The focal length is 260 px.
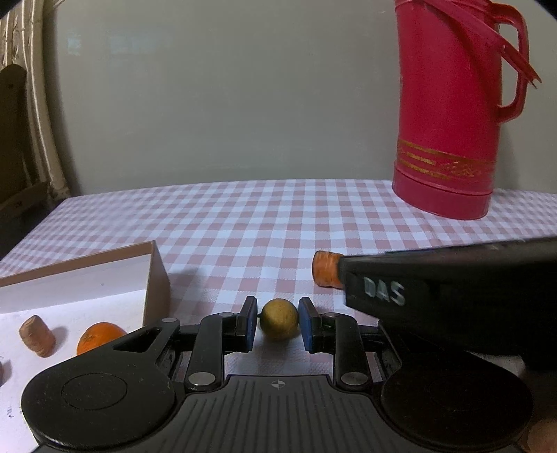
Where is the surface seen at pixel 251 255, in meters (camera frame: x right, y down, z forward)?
(-0.023, 0.015, 0.241)

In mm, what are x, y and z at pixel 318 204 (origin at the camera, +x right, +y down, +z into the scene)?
(52, -44, 320)

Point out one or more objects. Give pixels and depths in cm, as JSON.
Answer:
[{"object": "small yellow-green round fruit", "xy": [279, 320], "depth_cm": 13.9}, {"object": "tall red jug", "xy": [449, 139], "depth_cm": 23.1}]

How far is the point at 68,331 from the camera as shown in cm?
15.8

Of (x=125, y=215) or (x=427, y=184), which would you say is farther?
(x=125, y=215)

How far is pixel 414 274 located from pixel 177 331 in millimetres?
84

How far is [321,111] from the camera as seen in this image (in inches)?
14.31

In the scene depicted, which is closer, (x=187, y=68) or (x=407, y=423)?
(x=407, y=423)

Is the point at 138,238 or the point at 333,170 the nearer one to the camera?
the point at 138,238

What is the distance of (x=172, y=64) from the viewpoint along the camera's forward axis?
346 millimetres

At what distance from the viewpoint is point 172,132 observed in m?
0.414

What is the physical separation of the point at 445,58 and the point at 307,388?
1.034ft

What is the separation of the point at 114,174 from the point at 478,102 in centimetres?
64.5

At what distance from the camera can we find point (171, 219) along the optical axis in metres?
0.318

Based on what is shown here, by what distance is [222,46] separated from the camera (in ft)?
1.061

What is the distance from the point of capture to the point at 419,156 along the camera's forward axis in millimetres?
270

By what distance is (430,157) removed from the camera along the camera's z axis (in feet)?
0.843

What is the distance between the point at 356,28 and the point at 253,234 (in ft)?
1.127
